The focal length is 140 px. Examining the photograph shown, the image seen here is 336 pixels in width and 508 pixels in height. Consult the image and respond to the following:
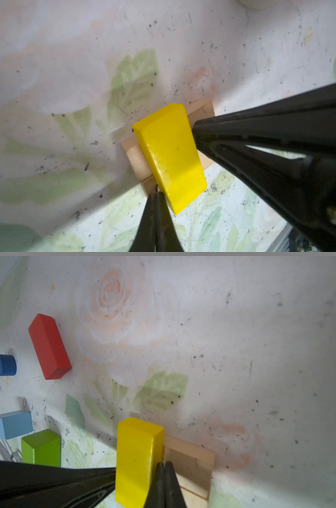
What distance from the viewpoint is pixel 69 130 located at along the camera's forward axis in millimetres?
79

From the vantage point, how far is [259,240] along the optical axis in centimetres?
23.6

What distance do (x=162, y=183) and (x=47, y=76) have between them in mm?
84

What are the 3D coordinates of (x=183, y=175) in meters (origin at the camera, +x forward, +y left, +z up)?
(0.090, -0.009, -0.028)

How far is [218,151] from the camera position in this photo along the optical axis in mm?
90

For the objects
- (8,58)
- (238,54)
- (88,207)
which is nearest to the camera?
(8,58)

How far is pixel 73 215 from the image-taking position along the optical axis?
88mm

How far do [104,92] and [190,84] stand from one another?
0.224ft

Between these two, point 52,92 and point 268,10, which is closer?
point 52,92

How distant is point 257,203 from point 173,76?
0.208 meters

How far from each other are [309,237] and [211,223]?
10.7 cm

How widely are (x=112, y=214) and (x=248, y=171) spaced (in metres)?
0.095

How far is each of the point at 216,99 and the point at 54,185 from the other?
0.451 ft

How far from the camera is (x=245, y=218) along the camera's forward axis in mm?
202

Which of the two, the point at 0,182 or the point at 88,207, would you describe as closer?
the point at 0,182

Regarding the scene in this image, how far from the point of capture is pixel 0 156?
0.215ft

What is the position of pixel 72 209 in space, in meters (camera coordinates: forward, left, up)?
(0.088, 0.061, -0.050)

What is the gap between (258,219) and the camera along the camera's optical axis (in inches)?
8.70

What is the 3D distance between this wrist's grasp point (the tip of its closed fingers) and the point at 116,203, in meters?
0.030

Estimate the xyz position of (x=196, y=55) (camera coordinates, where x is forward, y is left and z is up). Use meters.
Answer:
(0.116, -0.022, 0.054)

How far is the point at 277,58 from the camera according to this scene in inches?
7.01

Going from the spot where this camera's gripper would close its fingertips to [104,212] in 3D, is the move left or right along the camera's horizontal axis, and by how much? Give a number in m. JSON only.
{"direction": "left", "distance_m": 0.037}

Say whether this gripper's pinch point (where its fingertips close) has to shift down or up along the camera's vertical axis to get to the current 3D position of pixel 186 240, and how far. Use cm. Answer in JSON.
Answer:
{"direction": "down", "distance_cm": 6.0}

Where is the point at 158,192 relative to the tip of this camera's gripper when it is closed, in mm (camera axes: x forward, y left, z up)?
(4, -1, 5)

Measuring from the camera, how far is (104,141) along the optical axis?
91 millimetres

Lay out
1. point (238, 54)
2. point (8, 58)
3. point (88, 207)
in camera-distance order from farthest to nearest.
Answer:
point (238, 54), point (88, 207), point (8, 58)

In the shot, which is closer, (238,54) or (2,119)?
(2,119)
